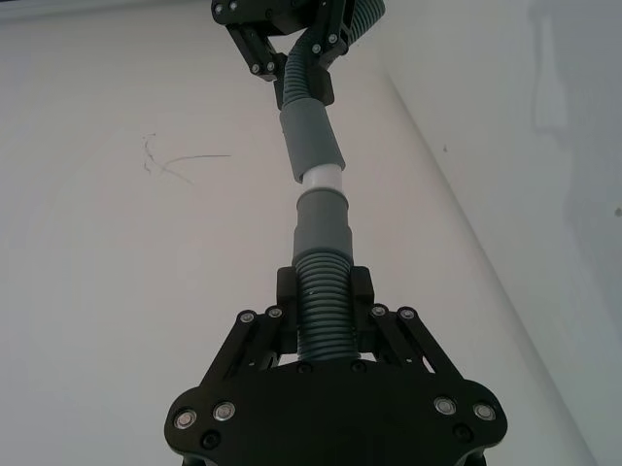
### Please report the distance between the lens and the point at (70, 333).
0.460m

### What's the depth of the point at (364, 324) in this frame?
0.150m

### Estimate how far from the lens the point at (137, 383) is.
0.441m

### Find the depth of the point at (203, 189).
0.563m

